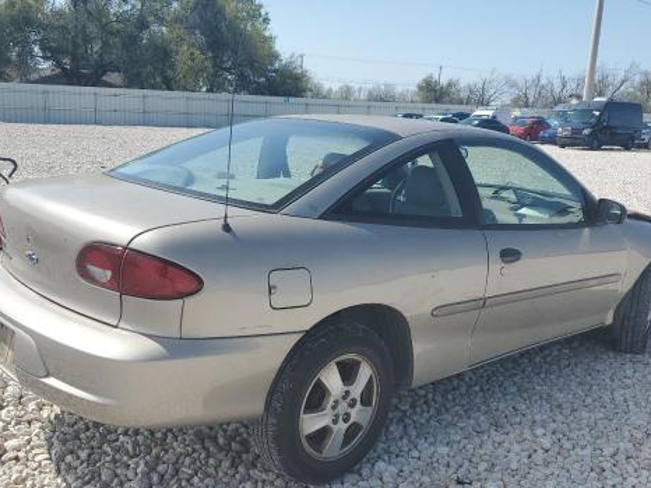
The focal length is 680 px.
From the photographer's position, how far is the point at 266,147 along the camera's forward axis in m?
3.51

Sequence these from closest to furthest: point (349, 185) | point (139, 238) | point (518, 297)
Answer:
point (139, 238) < point (349, 185) < point (518, 297)

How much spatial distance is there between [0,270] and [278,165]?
137 centimetres

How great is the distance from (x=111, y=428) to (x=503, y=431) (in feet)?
6.53

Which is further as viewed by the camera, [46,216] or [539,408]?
[539,408]

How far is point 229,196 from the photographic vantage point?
2.90 m

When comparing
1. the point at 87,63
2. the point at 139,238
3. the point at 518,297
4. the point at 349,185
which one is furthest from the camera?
the point at 87,63

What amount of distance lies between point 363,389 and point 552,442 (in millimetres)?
1145

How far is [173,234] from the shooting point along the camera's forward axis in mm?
2454

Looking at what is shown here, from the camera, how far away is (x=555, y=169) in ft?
13.1

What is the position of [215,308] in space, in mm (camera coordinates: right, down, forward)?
(-393, 231, 2426)

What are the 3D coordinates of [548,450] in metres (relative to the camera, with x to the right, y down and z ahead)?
(1.11, 1.03, 3.33)

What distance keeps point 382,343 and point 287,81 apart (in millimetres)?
51712

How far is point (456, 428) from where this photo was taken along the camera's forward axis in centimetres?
350

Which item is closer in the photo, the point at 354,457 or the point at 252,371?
the point at 252,371

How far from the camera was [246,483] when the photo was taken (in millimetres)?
2905

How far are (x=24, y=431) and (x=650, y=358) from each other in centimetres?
394

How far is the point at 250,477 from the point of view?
9.67 ft

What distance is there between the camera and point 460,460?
320 cm

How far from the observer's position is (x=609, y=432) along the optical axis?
355 cm

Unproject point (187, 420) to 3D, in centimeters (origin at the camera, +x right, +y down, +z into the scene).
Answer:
(-51, 65, 250)

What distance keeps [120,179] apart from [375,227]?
126cm
